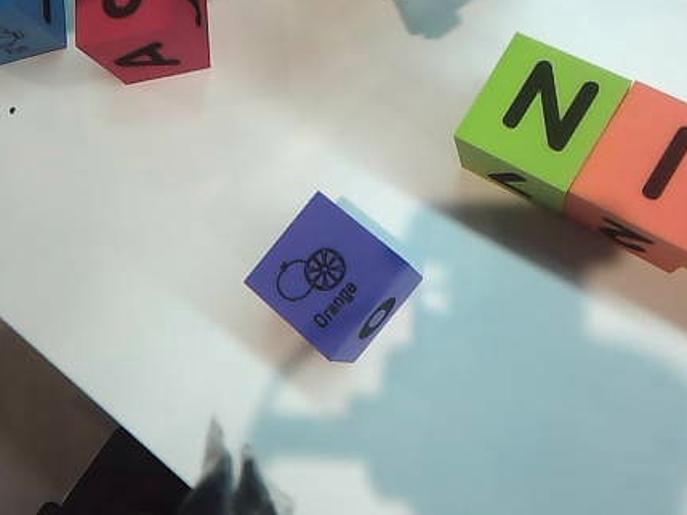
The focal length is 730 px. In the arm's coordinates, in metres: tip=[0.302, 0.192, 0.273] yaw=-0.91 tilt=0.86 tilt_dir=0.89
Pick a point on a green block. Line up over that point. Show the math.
Green block: at (534, 127)
Where the gripper would land: (431, 427)
Offset right in the image ≈ 0.052 m
Offset up in the image ≈ 0.121 m
Image right, in the arm's axes = (cos(yaw), sin(yaw)) = (cos(-0.91), sin(-0.91)) = (0.614, -0.790)
Image up, in the arm's axes = (-sin(yaw), cos(yaw)) = (0.790, 0.614)
Move = offset right × image right + offset up × image up = 0.052 × (0.614, -0.790) + 0.121 × (0.790, 0.614) = (0.128, 0.033) m
Goal = tip + move = (0.302, 0.192) + (0.128, 0.033) = (0.430, 0.225) m
Distance to move = √(0.128² + 0.033²) = 0.132 m
Lined up already (within 0.02 m)? 0.132 ≥ 0.02, so no
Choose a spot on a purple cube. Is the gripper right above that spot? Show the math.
Purple cube: at (327, 275)
Where the gripper would land: (431, 427)
Offset right in the image ≈ -0.036 m
Offset up in the image ≈ 0.062 m
Image right, in the arm's axes = (cos(yaw), sin(yaw)) = (cos(-0.91), sin(-0.91)) = (0.614, -0.790)
Image up, in the arm's axes = (-sin(yaw), cos(yaw)) = (0.790, 0.614)
Move = offset right × image right + offset up × image up = -0.036 × (0.614, -0.790) + 0.062 × (0.790, 0.614) = (0.027, 0.067) m
Goal = tip + move = (0.302, 0.192) + (0.027, 0.067) = (0.329, 0.259) m
Distance to move = √(0.027² + 0.067²) = 0.072 m
Lined up (within 0.02 m)? 0.072 ≥ 0.02, so no
